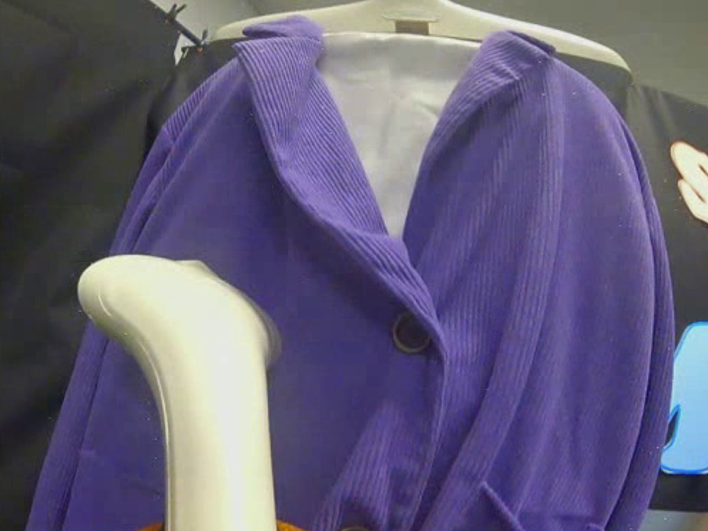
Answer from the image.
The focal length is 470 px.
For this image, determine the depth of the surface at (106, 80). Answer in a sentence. From where the picture was taken, the surface at (106, 80) is about 84.7 cm away.
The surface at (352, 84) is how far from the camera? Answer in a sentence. The depth at the surface at (352, 84) is 28.5 cm.
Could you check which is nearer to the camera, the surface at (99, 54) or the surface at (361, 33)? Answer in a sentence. Looking at the surface at (99, 54) and the surface at (361, 33), the camera sits closer to the surface at (361, 33).
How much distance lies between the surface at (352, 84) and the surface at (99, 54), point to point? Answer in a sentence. The 3D distance between the surface at (352, 84) and the surface at (99, 54) comes to 86.6 cm.
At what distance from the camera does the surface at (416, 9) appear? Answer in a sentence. The surface at (416, 9) lies at roughly 31.9 cm from the camera.
